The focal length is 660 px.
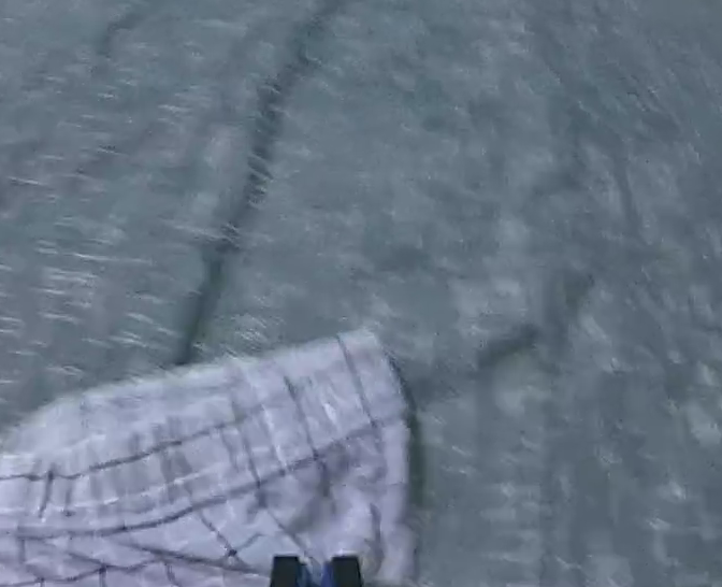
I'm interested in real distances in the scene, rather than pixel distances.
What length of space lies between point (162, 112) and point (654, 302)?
7.89 inches

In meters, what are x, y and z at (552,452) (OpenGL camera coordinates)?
(0.048, -0.038, -0.156)

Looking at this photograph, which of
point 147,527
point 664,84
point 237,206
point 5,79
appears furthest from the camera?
point 5,79

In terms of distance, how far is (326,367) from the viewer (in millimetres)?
168

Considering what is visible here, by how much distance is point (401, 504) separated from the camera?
147 millimetres

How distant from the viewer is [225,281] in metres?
0.197

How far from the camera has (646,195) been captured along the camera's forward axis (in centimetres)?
21.1

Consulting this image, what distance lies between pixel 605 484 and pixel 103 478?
0.412 feet

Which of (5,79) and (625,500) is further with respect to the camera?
(5,79)

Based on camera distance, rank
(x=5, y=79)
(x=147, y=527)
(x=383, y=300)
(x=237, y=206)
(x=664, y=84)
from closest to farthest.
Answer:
1. (x=147, y=527)
2. (x=383, y=300)
3. (x=237, y=206)
4. (x=664, y=84)
5. (x=5, y=79)

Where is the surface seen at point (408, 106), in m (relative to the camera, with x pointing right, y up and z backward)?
(0.019, 0.073, -0.249)

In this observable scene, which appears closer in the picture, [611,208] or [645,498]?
[645,498]

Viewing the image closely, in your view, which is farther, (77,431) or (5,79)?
(5,79)

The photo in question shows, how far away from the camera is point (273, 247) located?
0.203 meters

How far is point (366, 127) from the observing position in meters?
0.241

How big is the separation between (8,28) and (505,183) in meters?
0.327

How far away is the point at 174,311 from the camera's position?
0.190m

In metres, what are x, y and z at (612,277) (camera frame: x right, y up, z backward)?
(0.076, 0.007, -0.189)

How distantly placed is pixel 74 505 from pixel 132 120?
17.1 centimetres

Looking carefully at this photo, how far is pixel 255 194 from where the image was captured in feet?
0.722

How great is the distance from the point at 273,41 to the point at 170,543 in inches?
9.19

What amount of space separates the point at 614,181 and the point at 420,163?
2.65 inches

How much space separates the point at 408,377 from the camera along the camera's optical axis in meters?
0.170
